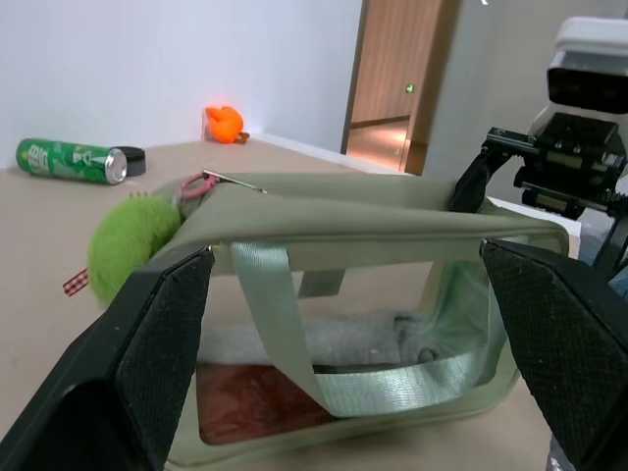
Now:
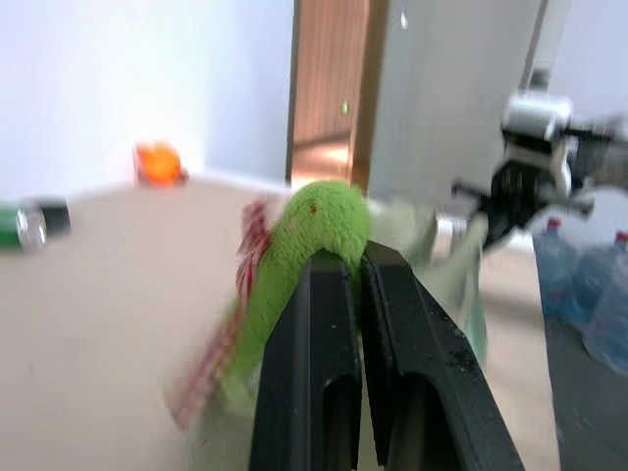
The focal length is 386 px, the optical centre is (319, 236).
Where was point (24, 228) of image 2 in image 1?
[109, 162]
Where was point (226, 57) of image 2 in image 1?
[294, 27]
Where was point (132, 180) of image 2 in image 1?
[199, 136]
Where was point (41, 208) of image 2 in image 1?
[123, 148]
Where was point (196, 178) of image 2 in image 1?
[255, 138]
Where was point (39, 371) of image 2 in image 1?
hidden
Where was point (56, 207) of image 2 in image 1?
[135, 149]
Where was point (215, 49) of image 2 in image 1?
[285, 19]
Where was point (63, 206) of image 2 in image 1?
[141, 149]
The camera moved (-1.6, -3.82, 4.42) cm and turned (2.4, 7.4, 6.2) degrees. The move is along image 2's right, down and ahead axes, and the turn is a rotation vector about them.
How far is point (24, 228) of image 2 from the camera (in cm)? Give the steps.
Match in image 1: (109, 162)
Lens distortion: too large to triangulate
Depth ≈ 46.2 cm
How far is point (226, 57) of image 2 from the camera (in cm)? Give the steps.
Match in image 1: (294, 27)
Lens distortion: small
With the camera's turn undone = (294, 27) rotated by (-2.4, -7.4, -6.2) degrees = (223, 50)
Disparity in y = 50 − 57 = -7 px, too small to triangulate
Depth ≈ 93.0 cm
